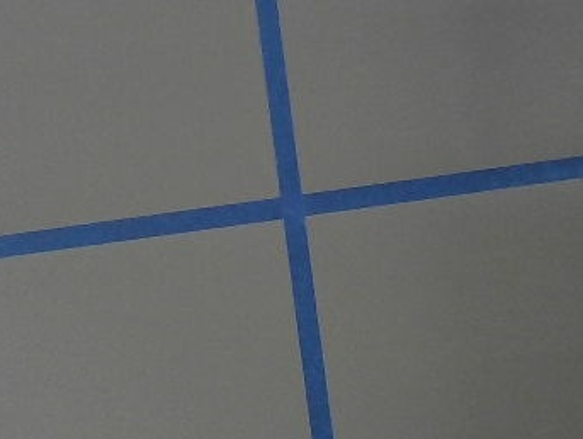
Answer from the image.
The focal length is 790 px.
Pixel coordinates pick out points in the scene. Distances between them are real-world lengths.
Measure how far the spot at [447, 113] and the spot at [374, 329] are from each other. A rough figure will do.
105 mm
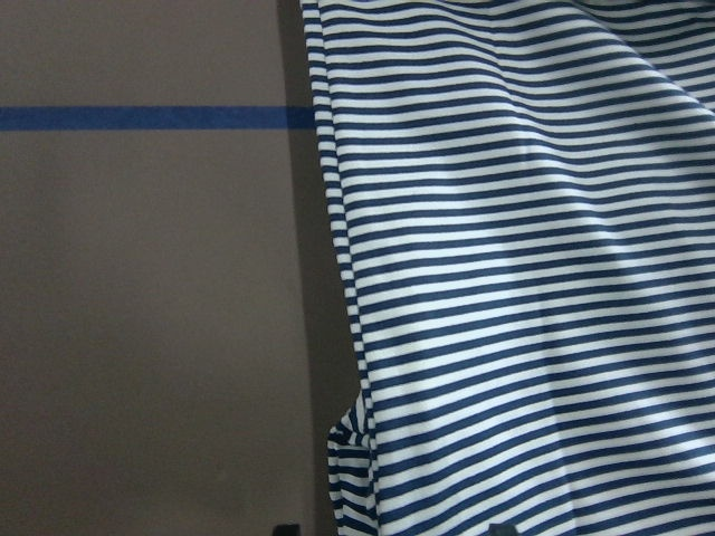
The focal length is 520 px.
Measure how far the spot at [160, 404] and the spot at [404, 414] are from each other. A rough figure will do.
88 mm
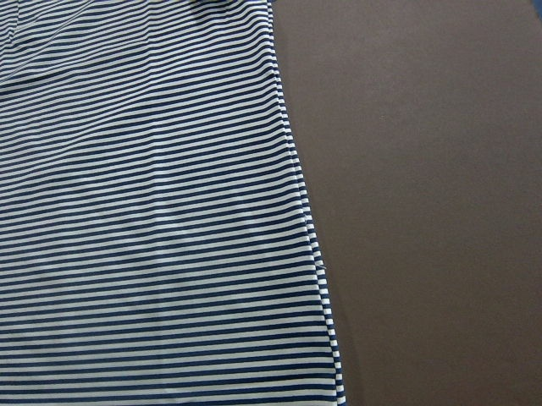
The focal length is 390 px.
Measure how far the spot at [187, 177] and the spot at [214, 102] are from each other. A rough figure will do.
64 mm
